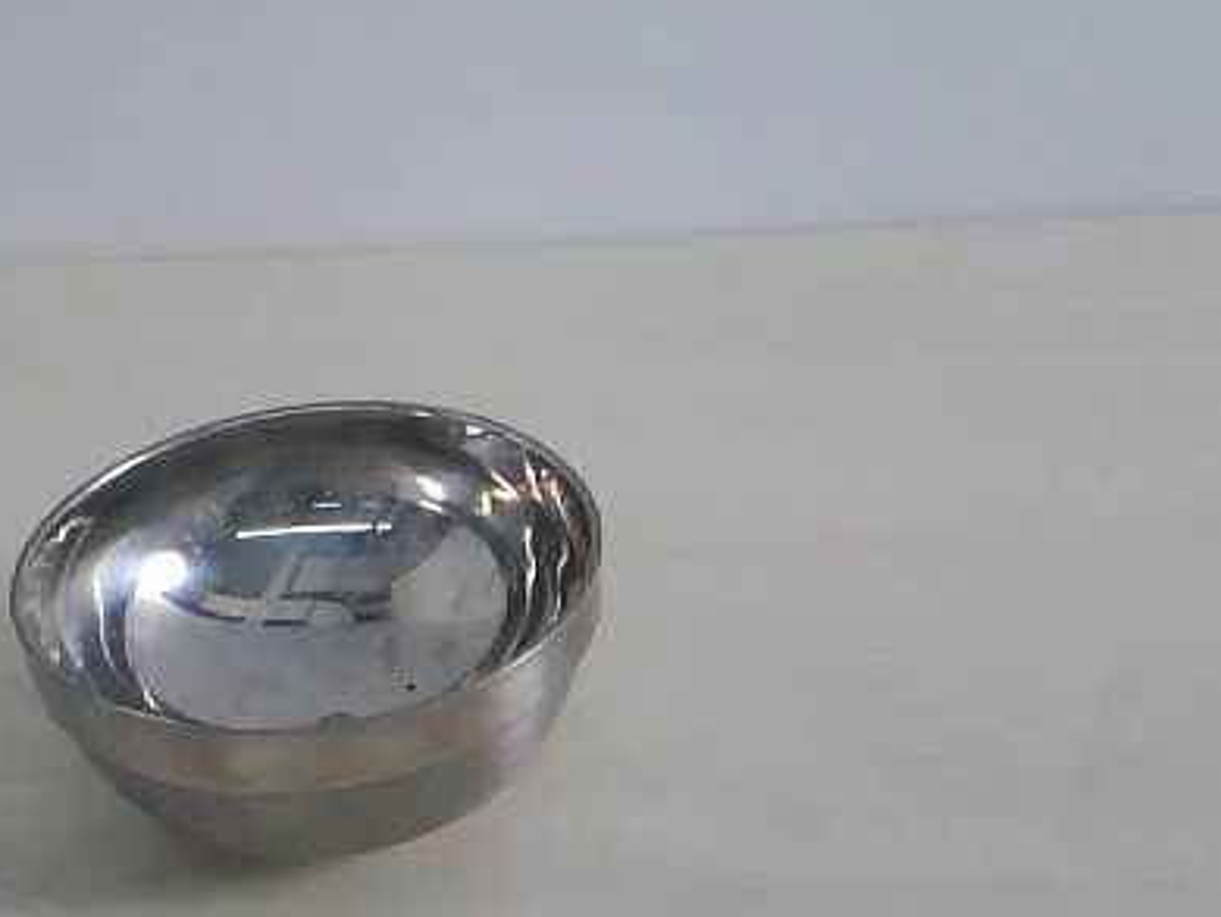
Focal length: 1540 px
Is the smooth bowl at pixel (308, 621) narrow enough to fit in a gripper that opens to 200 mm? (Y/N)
Y
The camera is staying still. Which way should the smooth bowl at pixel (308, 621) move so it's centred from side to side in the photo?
right
